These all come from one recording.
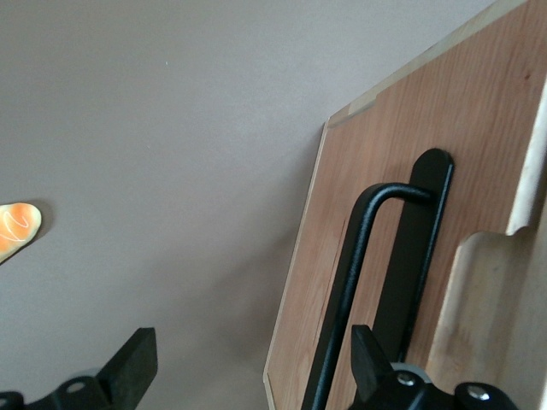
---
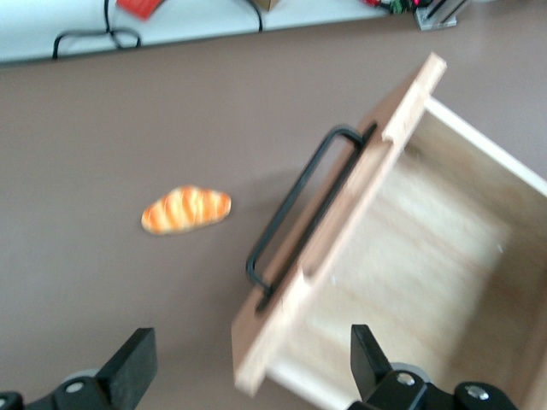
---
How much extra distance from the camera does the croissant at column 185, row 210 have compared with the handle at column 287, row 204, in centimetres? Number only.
19.4
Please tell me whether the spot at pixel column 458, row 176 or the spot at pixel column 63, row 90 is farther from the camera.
spot at pixel column 63, row 90
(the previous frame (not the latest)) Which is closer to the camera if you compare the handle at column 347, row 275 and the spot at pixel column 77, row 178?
handle at column 347, row 275
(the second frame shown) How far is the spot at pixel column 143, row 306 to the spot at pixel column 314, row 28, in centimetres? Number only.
54.6
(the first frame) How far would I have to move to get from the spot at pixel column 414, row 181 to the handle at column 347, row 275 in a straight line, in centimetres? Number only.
6.4
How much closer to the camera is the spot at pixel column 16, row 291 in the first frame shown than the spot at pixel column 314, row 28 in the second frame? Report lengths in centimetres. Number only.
22.6
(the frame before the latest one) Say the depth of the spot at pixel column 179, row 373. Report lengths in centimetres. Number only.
39.4
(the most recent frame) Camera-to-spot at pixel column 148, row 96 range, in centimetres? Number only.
52.6
